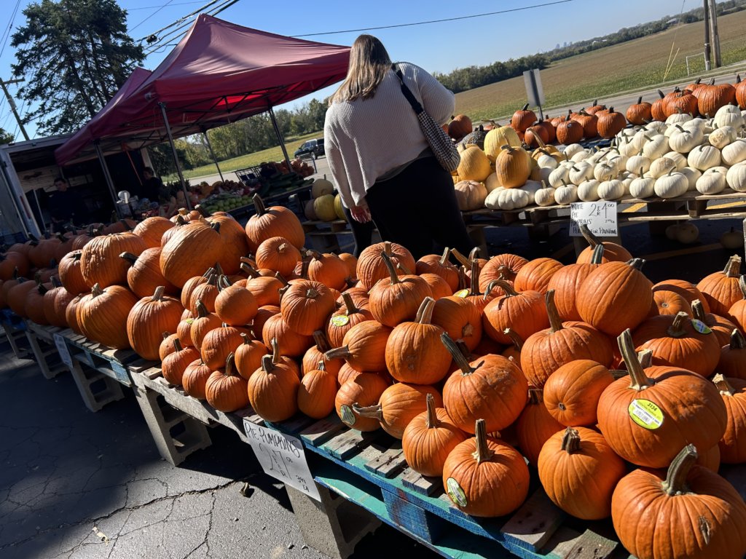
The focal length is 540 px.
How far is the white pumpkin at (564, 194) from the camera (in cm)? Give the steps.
Edge pixels: (554, 194), (577, 194)
Actual size ≈ 20.8 cm
Apparent size = 577 - 554 = 23 px
Distance = focal length × actual size / apparent size = 540 × 20.8 / 23 = 488.3 cm
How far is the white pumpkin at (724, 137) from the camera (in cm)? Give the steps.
Edge pixels: (710, 144), (734, 129)
Actual size ≈ 23.0 cm
Apparent size = √((734 - 710)² + (144 - 129)²) = 28 px
Distance = focal length × actual size / apparent size = 540 × 23.0 / 28 = 443.6 cm
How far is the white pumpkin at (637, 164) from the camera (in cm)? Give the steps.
Edge pixels: (628, 159), (648, 170)
Actual size ≈ 19.7 cm
Apparent size = √((648 - 628)² + (170 - 159)²) = 23 px
Distance = focal length × actual size / apparent size = 540 × 19.7 / 23 = 462.5 cm
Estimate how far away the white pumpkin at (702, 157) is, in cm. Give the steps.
Edge pixels: (687, 158), (721, 158)
Actual size ≈ 26.7 cm
Apparent size = 721 - 687 = 34 px
Distance = focal length × actual size / apparent size = 540 × 26.7 / 34 = 424.1 cm
